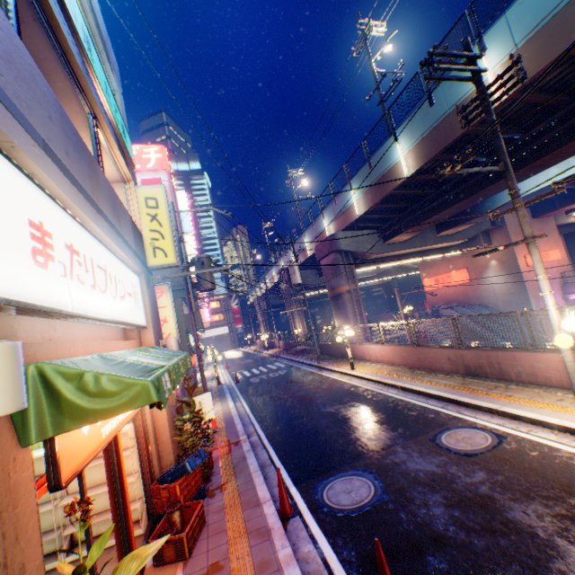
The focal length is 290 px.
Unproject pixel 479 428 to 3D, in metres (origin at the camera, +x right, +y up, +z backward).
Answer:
(4.83, -3.54, -7.24)

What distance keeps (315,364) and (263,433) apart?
10.8 m

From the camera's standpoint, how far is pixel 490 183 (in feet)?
47.2

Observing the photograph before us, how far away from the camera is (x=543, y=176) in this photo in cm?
1678

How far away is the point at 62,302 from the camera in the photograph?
298 centimetres

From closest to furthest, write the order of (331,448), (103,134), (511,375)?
(103,134) → (331,448) → (511,375)

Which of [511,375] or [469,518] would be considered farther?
[511,375]

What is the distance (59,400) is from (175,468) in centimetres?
468

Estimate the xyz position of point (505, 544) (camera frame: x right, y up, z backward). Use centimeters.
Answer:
(303, -356, -399)

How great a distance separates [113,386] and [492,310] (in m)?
34.7

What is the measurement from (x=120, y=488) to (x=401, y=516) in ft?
15.2

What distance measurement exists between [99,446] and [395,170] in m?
16.8

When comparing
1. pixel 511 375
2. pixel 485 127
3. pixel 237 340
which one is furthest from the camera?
pixel 237 340

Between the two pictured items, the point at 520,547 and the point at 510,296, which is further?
the point at 510,296

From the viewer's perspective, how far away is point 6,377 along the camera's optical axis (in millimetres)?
1621

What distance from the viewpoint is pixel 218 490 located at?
658 cm

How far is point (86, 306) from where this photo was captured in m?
3.59

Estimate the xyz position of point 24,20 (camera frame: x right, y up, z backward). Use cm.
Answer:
(-373, 379, -408)

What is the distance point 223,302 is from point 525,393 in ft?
204

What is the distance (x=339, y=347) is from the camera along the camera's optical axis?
820 inches

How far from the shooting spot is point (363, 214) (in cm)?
1942

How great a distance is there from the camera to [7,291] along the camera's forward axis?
7.08ft

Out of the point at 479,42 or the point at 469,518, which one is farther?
the point at 479,42
